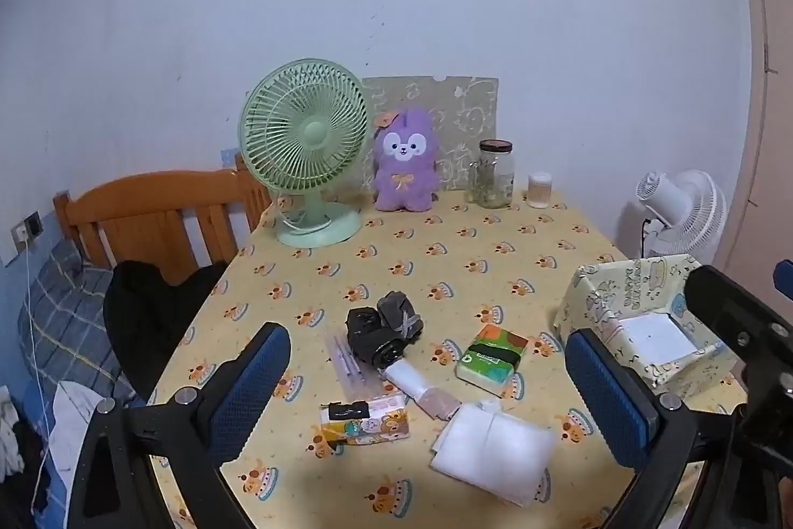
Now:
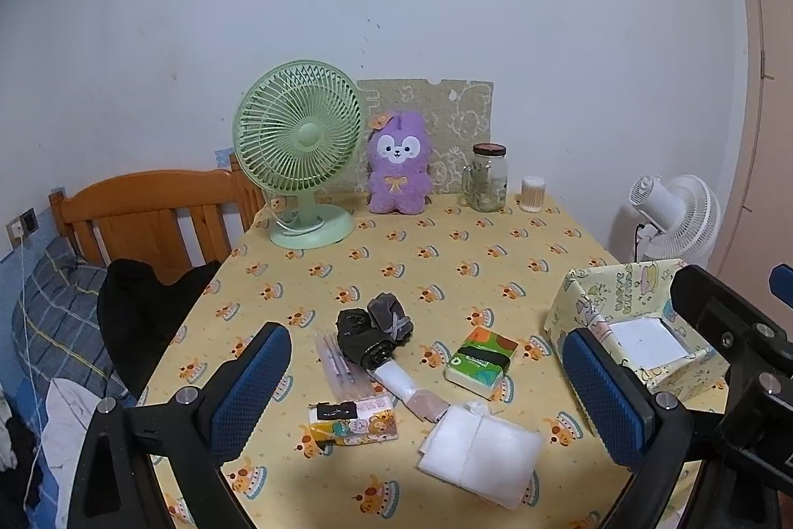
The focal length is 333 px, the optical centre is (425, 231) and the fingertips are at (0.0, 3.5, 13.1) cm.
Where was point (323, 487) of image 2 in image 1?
[336, 488]
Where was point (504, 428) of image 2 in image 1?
[516, 426]
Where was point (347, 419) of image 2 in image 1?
[359, 418]
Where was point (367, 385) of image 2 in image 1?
[378, 384]
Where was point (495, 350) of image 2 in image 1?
[505, 347]
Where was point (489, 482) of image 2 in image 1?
[501, 480]
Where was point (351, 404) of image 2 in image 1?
[363, 403]
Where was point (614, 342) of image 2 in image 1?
[625, 338]
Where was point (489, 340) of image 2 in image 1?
[499, 337]
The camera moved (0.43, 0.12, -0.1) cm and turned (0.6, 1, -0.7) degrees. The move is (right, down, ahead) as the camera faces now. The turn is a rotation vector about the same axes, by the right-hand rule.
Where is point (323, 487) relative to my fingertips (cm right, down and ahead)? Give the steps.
Same point in image 1: (336, 488)
Lens distortion: too large to triangulate
Depth ≈ 20.9 cm
Right of the camera ≈ -8.7 cm
Down from the camera ≈ 21.6 cm
Offset = (right, down, depth) − fingertips = (-8.7, 21.6, 20.9) − (0.0, 3.5, 13.1) = (-8.7, 18.1, 7.8) cm
Would the fingertips close on that exact spot? no
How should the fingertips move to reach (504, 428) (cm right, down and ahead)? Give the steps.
Same point in image 1: (516, 426)
Lens distortion: too large to triangulate
Depth ≈ 23.5 cm
Right of the camera ≈ 6.5 cm
Down from the camera ≈ 16.3 cm
Offset = (right, down, depth) − fingertips = (6.5, 16.3, 23.5) − (0.0, 3.5, 13.1) = (6.5, 12.8, 10.4) cm
Would the fingertips close on that exact spot? no
